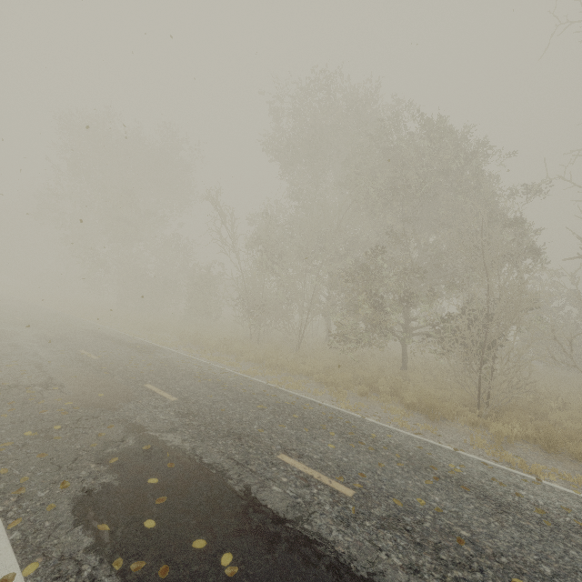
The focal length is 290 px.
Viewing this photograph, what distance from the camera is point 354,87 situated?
18.9m

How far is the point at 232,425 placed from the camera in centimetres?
653

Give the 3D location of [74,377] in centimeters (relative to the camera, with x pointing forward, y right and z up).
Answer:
(834, -622, -249)

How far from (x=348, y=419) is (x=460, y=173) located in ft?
37.3

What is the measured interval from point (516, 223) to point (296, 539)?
1379 centimetres

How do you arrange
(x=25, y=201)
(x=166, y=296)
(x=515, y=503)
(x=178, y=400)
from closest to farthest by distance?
(x=515, y=503) < (x=178, y=400) < (x=166, y=296) < (x=25, y=201)

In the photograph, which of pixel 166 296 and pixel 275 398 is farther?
pixel 166 296

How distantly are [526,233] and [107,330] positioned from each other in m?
21.7

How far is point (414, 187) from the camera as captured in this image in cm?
1336

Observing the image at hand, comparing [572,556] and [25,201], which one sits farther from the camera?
[25,201]

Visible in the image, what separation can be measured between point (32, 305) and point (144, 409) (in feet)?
83.2

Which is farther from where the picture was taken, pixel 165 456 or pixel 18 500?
pixel 165 456

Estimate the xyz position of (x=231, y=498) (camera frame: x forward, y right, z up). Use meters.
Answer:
(4.21, -0.86, -3.01)

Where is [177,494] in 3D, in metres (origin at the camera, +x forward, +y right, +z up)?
(4.21, -1.64, -2.94)

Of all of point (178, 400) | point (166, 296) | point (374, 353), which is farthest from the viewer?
point (166, 296)

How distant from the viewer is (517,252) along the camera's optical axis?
12211mm

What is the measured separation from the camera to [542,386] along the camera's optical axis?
14508 mm

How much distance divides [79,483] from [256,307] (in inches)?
567

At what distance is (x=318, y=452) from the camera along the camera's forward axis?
19.0 ft

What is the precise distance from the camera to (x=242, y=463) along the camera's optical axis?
5.11 metres

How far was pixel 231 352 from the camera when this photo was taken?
50.5 feet

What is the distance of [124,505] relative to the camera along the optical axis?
3918 millimetres
